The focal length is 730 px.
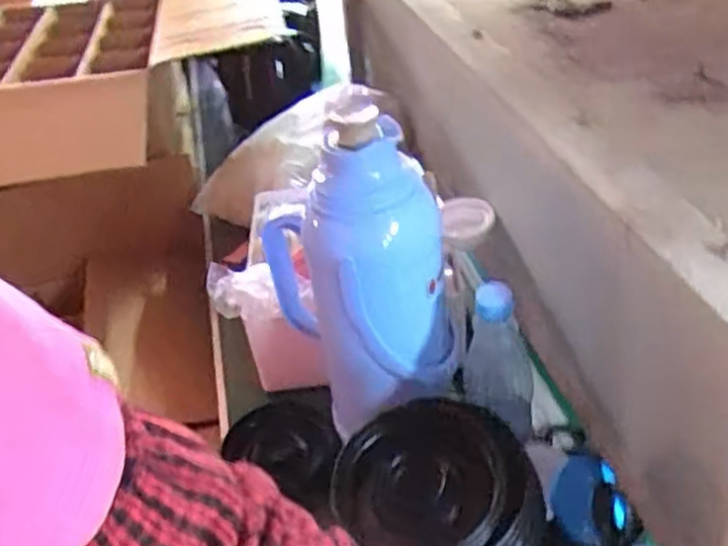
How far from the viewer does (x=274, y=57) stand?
4.944 ft

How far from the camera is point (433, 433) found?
0.552 m

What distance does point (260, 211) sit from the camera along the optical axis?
101.8cm

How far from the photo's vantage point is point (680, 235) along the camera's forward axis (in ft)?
1.696

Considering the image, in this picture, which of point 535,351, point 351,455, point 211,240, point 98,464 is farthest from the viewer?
point 211,240

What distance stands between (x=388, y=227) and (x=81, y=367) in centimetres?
34.9

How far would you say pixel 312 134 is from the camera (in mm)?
1116

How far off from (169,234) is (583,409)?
31.32 inches

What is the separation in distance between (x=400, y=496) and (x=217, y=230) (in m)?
0.746

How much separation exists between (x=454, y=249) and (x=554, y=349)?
0.172 meters

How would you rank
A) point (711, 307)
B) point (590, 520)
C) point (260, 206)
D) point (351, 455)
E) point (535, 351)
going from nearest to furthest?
1. point (711, 307)
2. point (351, 455)
3. point (590, 520)
4. point (535, 351)
5. point (260, 206)

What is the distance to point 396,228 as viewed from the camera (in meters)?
0.636

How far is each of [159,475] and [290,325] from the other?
0.464m

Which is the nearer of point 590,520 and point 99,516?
point 99,516

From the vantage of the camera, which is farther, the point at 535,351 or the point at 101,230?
the point at 101,230

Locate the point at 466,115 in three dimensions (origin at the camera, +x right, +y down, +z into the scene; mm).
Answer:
(130, -201, 934)

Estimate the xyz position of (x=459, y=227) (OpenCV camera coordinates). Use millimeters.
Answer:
(113, -54, 869)

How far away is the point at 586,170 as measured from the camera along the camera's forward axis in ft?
1.954

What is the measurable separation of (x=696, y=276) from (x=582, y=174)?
0.152 m

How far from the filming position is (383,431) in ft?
1.847

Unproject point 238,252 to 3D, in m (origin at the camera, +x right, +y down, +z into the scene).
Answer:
(-0.201, -0.033, 1.179)

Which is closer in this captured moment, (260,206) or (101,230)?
(260,206)

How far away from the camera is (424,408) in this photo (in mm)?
563
